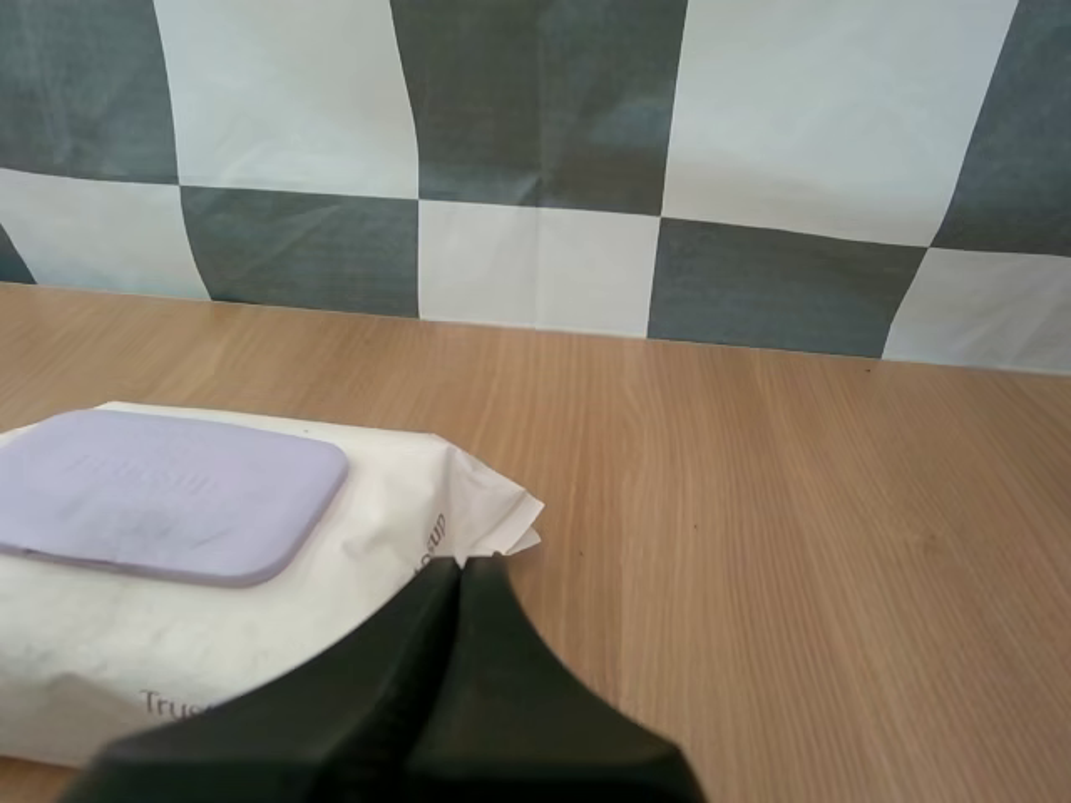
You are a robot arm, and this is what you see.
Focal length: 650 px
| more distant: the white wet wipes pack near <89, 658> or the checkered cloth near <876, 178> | the checkered cloth |
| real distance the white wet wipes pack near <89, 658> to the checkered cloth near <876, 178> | 41 centimetres |
